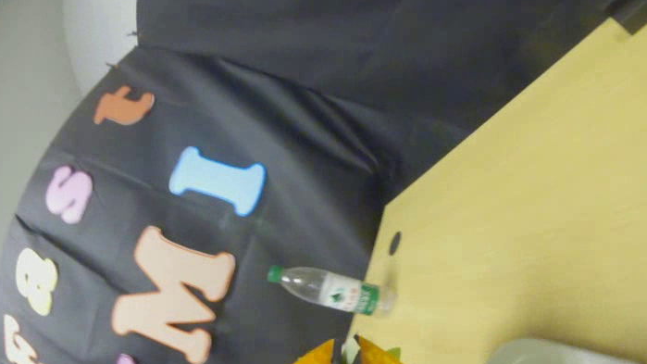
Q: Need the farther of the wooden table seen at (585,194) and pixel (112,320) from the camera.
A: pixel (112,320)
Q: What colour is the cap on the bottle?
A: The bottle's cap is green.
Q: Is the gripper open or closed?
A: The gripper looks open, with a gap between its two orange fingertips.
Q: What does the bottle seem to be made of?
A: Clear plastic
